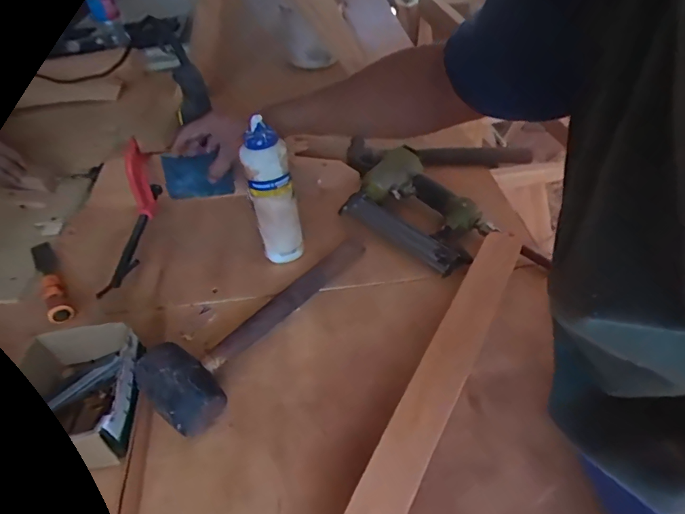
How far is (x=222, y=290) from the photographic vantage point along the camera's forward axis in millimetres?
596

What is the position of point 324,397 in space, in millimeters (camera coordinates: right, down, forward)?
(-20, 158, 487)

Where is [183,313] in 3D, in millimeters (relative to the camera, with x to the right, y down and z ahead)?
(-208, 74, 563)

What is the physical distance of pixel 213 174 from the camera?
586mm

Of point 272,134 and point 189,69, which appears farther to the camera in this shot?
point 189,69

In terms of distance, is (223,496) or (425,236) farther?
(425,236)

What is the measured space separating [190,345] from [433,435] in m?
0.306

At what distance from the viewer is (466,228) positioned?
628 mm

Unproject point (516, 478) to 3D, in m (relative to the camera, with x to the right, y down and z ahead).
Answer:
(0.169, 0.215, 0.418)

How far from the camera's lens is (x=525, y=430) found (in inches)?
17.69

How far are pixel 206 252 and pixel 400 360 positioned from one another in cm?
32.0

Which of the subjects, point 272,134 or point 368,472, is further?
point 272,134

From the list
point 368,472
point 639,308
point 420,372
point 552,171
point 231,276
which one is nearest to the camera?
point 639,308

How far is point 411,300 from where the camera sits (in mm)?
559

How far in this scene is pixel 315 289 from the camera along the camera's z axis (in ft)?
1.878

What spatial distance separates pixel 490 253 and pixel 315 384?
27.6 centimetres

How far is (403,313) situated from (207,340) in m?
0.250

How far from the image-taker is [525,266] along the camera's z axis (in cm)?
57.6

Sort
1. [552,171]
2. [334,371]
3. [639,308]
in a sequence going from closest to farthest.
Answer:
[639,308] → [334,371] → [552,171]

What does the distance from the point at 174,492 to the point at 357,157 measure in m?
0.572

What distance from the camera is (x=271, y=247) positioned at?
1.957ft

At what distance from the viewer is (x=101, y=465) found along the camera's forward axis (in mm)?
436

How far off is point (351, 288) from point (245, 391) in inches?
7.44
